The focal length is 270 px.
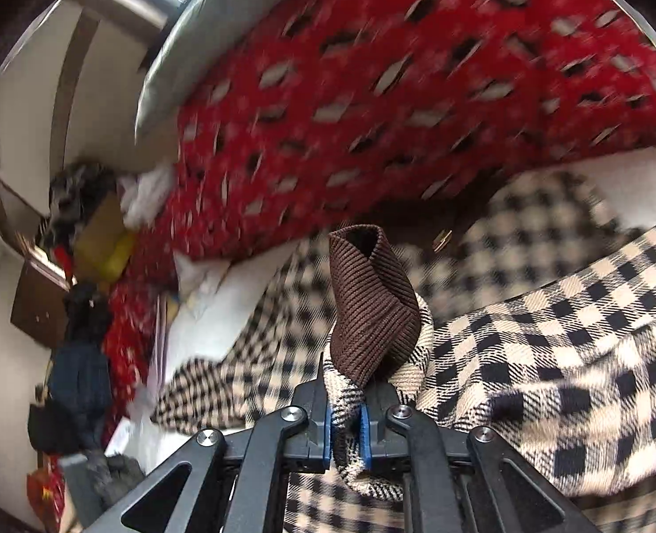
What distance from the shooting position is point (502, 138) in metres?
0.228

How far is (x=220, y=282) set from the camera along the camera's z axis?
54.2 cm

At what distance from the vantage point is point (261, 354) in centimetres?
33.8

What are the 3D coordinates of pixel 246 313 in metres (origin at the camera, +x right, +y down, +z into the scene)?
(-0.131, 0.073, 0.416)

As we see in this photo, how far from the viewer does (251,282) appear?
1.507ft

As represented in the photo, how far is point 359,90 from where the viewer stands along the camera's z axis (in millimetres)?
229

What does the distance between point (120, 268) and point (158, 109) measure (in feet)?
2.069

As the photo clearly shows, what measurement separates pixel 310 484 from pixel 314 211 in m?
0.338

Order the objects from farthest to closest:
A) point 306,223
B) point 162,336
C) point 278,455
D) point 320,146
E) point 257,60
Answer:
1. point 162,336
2. point 306,223
3. point 320,146
4. point 257,60
5. point 278,455

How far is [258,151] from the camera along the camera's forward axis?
0.314m

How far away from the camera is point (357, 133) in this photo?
27.3 centimetres

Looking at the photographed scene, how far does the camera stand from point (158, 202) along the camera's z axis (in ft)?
1.517

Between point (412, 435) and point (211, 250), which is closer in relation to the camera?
point (412, 435)

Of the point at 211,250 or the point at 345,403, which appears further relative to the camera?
the point at 211,250

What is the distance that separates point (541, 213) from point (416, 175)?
159 millimetres

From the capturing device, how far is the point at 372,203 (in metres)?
0.354

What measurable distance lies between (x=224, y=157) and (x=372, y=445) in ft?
1.191

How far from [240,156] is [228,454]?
0.340 metres

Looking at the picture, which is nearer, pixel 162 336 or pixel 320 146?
pixel 320 146

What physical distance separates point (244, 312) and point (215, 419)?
0.180 m

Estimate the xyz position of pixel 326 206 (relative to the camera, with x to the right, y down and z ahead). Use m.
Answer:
(-0.002, -0.085, 0.376)

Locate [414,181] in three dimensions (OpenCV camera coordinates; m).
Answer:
(0.105, -0.106, 0.312)

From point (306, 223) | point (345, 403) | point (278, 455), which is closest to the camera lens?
point (278, 455)
